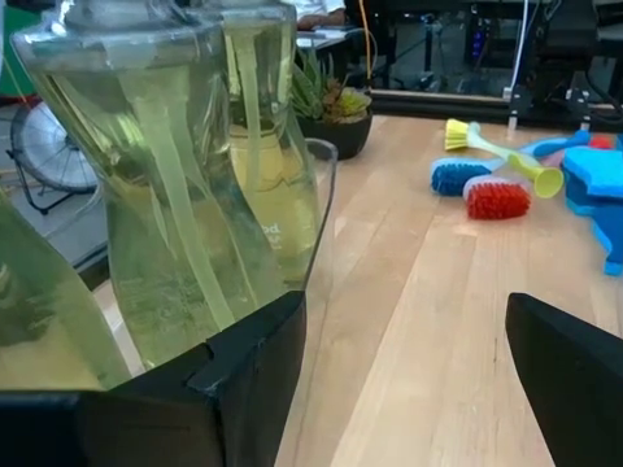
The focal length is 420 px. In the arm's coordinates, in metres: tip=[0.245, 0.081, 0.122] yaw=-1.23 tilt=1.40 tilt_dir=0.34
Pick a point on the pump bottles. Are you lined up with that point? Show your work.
Pump bottles: pixel (174, 195)
Where the gripper would land if lowered vertically: below the picture
Error right in the picture ≈ -0.086 m
Error up in the picture ≈ 0.061 m
Picture right, in the arm's axes = (cos(yaw), sin(yaw)) = (cos(-1.23), sin(-1.23)) = (0.334, -0.942)
Picture up, in the arm's axes = (-sin(yaw), cos(yaw)) = (0.942, 0.334)
Move = error right · picture right + error up · picture up = -0.086 · (0.334, -0.942) + 0.061 · (0.942, 0.334) = (0.029, 0.101) m
Target = tip + move = (0.245, 0.081) + (0.029, 0.101) = (0.274, 0.182) m
Length of the move = √(0.029² + 0.101²) = 0.105 m
Lined up (within 0.02 m)? 0.105 ≥ 0.02, so no
